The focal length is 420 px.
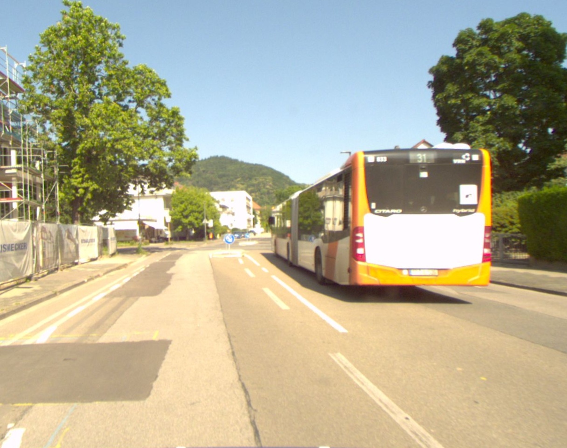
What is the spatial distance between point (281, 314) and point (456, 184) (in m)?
3.79

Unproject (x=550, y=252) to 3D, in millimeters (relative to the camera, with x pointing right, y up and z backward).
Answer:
(7793, -914, -15532)

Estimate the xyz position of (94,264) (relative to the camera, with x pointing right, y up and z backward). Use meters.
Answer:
(-10.28, -2.14, -21.04)

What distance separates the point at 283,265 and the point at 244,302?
9.67 m

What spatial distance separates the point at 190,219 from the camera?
61.6m

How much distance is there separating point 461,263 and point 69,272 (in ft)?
48.3

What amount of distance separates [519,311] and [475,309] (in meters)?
0.69

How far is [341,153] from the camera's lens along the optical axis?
25.9 metres

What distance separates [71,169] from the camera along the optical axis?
29068 mm

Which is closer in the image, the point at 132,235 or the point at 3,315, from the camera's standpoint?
the point at 3,315

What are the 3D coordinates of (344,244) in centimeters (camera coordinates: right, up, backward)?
(107, -44, -925)

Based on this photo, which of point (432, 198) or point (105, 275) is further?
point (105, 275)

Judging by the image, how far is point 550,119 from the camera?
29567 mm

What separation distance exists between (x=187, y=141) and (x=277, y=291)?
77.7 feet

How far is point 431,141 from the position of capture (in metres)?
54.2

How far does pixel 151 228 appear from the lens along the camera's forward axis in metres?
60.4

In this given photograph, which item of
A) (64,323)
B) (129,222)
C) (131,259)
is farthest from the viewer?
(129,222)

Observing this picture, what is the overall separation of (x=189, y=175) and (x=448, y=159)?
81.8 ft

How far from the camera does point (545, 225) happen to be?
15.5 m

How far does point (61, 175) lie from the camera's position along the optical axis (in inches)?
1148

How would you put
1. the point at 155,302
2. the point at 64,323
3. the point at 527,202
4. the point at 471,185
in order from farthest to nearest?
the point at 527,202 > the point at 155,302 > the point at 471,185 > the point at 64,323

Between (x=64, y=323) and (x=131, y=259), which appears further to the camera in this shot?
(x=131, y=259)

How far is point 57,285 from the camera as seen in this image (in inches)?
496
